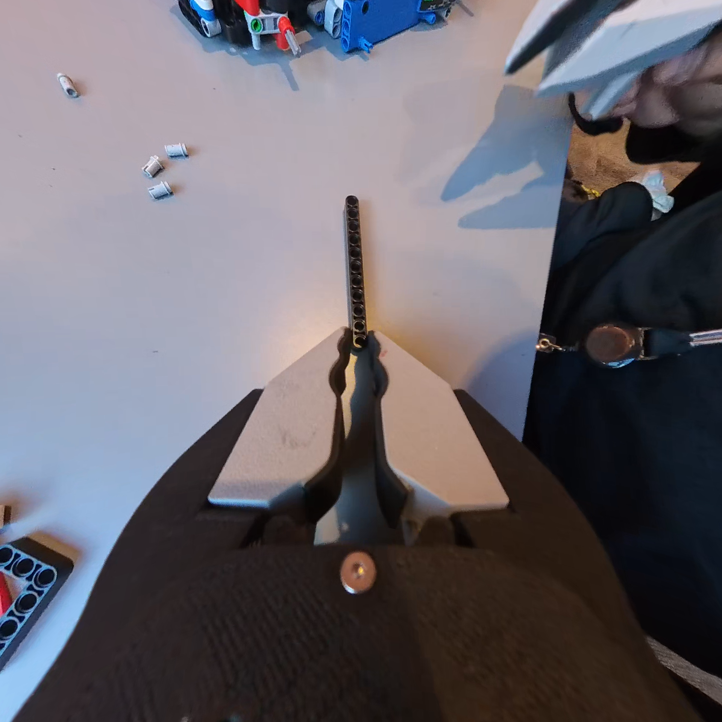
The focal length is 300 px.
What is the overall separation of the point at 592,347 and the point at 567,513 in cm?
14.8

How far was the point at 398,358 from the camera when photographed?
10.9 centimetres

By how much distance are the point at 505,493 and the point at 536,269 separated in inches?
6.58

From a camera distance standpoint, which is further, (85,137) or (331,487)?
(85,137)

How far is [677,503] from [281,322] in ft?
0.695

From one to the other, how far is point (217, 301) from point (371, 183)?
0.113 m

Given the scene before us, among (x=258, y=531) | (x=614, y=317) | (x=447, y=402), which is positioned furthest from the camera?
(x=614, y=317)

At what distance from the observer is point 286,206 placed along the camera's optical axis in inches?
6.55

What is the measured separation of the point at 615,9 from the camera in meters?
0.146

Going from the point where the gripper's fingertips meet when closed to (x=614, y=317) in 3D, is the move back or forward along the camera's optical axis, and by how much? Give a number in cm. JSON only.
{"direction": "forward", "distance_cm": 2.9}

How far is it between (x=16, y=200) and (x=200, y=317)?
9.9 cm

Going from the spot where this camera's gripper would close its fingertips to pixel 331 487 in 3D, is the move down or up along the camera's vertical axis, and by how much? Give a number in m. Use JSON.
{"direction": "down", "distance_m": 0.046}

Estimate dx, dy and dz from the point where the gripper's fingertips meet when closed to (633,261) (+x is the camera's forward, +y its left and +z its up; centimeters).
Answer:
(3.4, -16.8, 4.7)

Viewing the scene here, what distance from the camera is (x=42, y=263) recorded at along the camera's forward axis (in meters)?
0.136

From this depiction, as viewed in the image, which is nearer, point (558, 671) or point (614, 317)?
point (558, 671)

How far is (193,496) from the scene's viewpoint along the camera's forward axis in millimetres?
65

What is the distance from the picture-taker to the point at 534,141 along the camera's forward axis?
21.4 centimetres

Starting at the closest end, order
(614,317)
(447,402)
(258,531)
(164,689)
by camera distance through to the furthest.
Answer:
1. (164,689)
2. (258,531)
3. (447,402)
4. (614,317)

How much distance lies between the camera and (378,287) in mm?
165

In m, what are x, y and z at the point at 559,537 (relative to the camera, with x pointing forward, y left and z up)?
(0.058, -0.038, -0.034)

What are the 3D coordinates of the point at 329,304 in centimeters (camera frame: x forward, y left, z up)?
(15.7, 1.6, 3.0)

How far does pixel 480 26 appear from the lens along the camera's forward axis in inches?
9.23

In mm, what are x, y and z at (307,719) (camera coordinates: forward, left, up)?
(37, 7, -44)

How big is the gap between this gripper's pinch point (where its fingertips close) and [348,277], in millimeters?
32

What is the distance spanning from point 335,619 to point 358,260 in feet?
0.480

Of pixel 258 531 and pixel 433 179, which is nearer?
pixel 258 531

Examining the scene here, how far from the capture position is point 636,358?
0.160m
